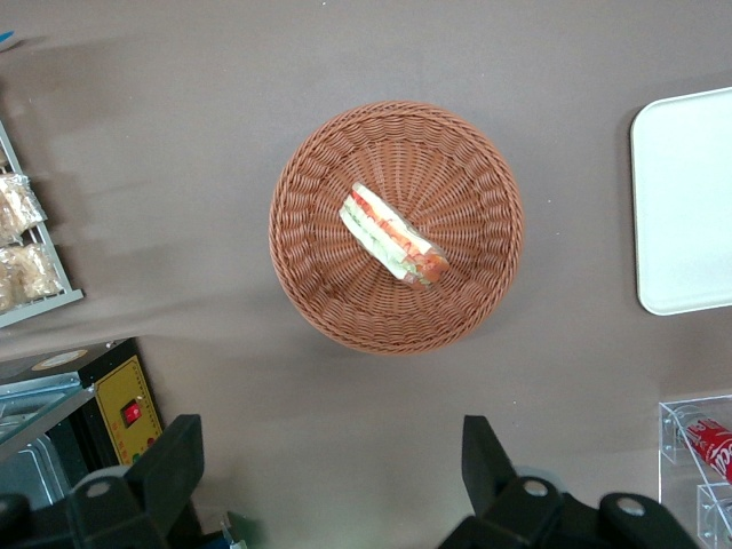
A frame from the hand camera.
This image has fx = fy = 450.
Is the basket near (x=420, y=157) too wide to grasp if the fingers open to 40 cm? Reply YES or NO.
NO
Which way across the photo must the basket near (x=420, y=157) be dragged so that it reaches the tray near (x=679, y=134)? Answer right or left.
right
